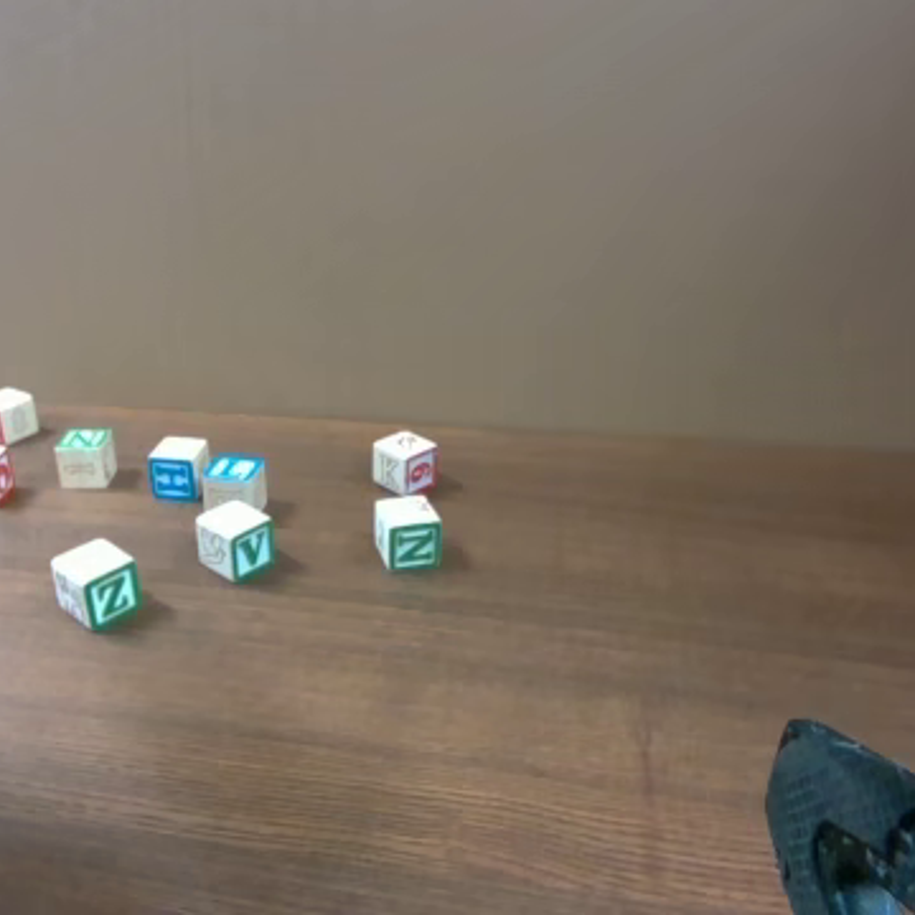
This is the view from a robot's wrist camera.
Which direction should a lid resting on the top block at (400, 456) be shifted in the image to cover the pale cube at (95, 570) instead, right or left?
left
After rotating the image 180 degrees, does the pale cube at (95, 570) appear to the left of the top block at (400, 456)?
no
